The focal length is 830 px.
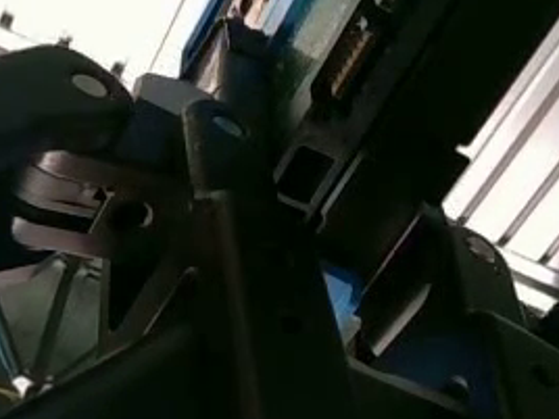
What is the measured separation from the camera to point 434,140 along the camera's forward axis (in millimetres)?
122

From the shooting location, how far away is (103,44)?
1.804ft

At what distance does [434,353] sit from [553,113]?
0.515 metres

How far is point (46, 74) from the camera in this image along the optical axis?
0.107 metres

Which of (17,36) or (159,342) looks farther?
(17,36)

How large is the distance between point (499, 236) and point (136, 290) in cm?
56.6

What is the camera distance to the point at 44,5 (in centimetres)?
53.3

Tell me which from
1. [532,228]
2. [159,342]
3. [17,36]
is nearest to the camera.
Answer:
[159,342]

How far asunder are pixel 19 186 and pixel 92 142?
0.011 metres

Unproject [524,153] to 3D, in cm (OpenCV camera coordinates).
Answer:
(17.8, -4.1, 60.6)

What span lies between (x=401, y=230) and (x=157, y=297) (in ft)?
0.145

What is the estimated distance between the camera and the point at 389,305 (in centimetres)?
12.9

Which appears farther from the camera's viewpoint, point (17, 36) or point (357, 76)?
point (17, 36)

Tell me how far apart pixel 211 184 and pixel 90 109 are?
0.063 ft

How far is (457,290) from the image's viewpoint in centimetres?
11.4

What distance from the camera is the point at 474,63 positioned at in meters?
0.116

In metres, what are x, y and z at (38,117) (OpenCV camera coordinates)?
(-0.029, -0.011, 0.099)

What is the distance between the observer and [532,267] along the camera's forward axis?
66.1cm

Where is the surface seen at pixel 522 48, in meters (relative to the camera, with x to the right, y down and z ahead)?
(0.034, -0.022, 0.114)

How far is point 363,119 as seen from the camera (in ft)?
0.395

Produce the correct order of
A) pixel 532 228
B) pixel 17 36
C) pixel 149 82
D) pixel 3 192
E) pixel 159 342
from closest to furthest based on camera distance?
pixel 159 342 → pixel 3 192 → pixel 149 82 → pixel 17 36 → pixel 532 228

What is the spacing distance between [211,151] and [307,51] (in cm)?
3.6

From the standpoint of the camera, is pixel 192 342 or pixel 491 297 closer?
pixel 192 342
